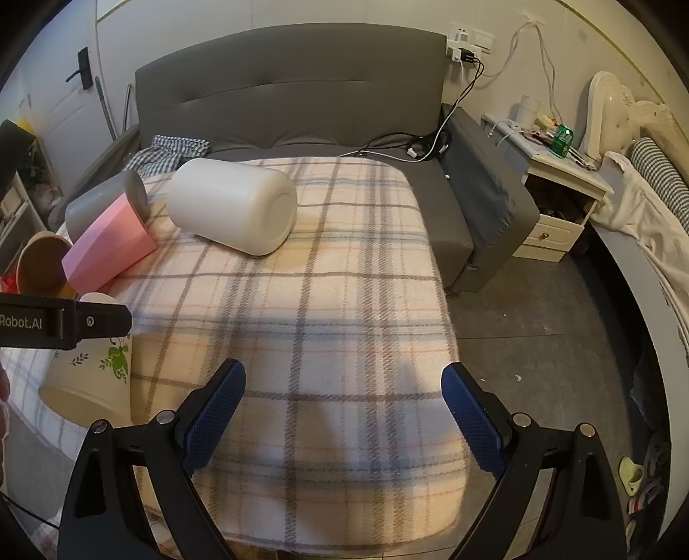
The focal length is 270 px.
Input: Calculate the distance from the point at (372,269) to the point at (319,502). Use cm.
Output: 16.6
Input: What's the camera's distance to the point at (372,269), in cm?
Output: 20.6
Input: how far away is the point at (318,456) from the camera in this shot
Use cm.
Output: 12.5
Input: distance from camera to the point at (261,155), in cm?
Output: 74.5
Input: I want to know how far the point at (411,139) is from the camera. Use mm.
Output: 759
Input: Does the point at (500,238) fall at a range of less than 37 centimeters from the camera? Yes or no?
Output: No
